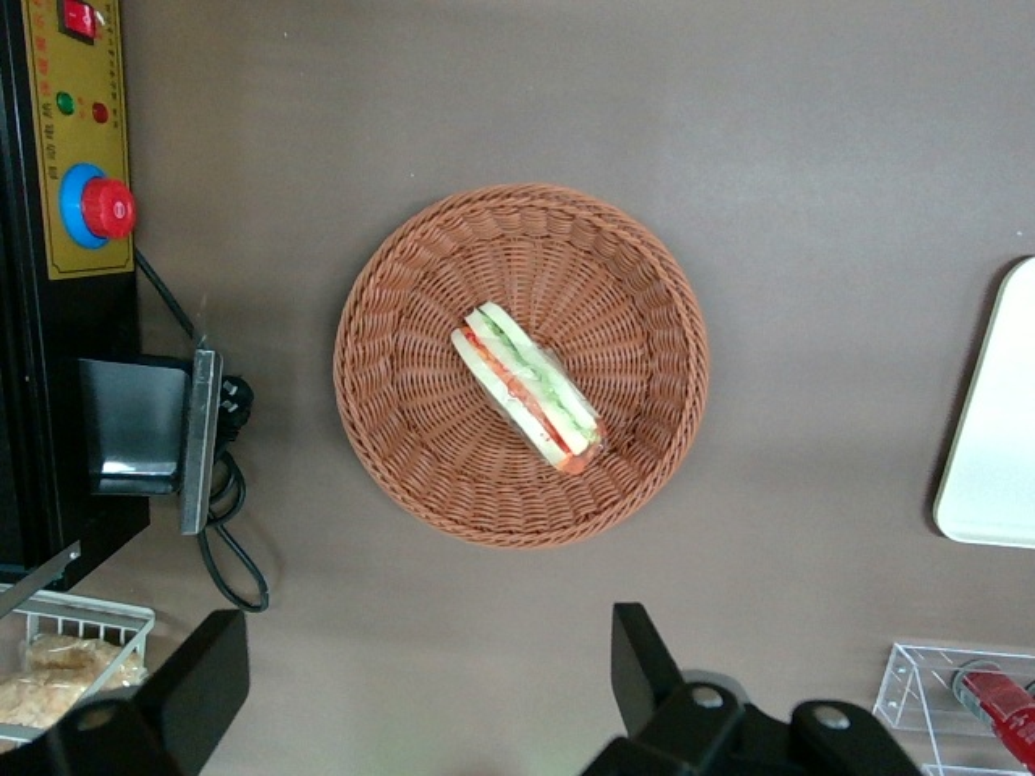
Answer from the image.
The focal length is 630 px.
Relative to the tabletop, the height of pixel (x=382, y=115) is 0.00 m.
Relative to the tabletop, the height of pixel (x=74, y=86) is 0.07 m.
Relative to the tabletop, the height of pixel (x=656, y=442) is 0.04 m.
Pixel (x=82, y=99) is 0.06 m above the tabletop.
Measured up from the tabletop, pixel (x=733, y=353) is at 0.00 m.
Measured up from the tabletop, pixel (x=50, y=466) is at 0.12 m.
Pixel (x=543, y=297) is 0.02 m above the tabletop.
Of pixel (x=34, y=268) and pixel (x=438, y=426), pixel (x=34, y=268) is higher.
